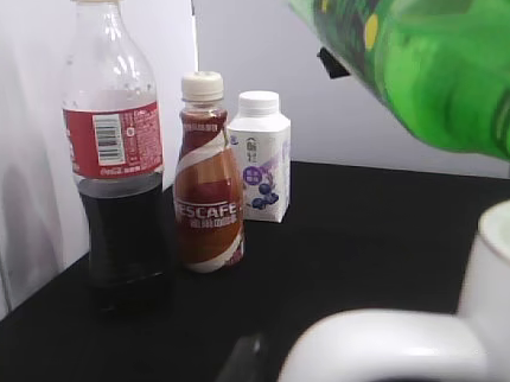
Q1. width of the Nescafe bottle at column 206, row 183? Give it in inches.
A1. 1.9

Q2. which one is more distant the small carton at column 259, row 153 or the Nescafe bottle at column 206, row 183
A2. small carton

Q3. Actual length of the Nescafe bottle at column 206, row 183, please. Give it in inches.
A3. 5.8

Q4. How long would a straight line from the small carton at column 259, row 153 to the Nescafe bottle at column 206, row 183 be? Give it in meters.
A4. 0.100

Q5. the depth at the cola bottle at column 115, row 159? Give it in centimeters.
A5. 35.5

